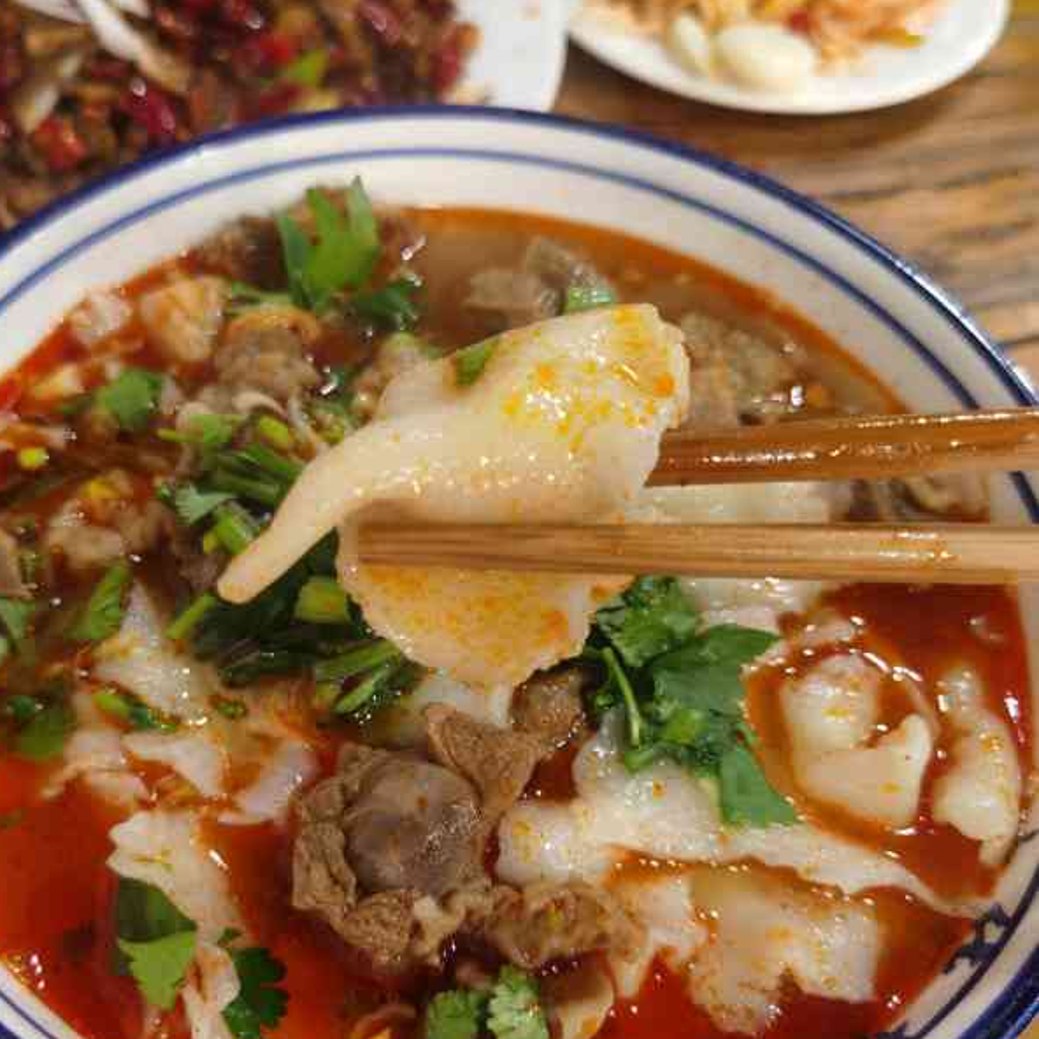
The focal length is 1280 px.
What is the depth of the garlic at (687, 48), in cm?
35.6
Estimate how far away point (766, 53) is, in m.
0.348
